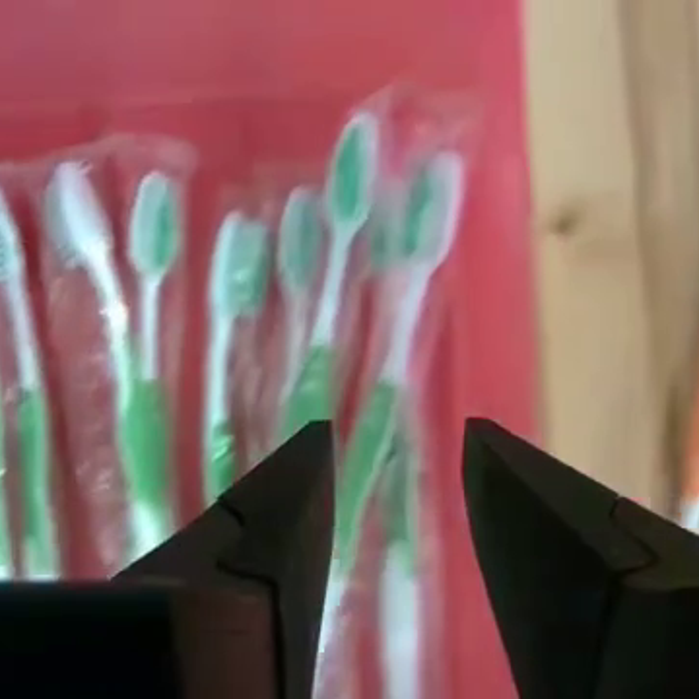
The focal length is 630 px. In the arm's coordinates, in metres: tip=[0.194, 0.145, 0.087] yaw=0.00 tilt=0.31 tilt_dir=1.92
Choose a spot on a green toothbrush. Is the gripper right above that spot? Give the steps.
Green toothbrush: at (241, 255)
Going straight down, the gripper lands at: (417, 386)
Offset right in the image ~ -0.055 m
Offset up in the image ~ 0.040 m
Image right, in the arm's axes = (cos(yaw), sin(yaw)) = (cos(0.00), sin(0.00)) = (1.000, 0.000)
Image up, in the arm's axes = (-sin(yaw), cos(yaw)) = (0.000, 1.000)
Move = offset right * image right + offset up * image up = -0.055 * (1.000, 0.000) + 0.040 * (0.000, 1.000) = (-0.055, 0.040) m
New position = tip + move = (0.194, 0.145) + (-0.055, 0.040) = (0.139, 0.185) m
Length of the move = sqrt((-0.055)**2 + 0.040**2) = 0.068 m
Lined up (within 0.02 m)? 0.068 >= 0.02, so no
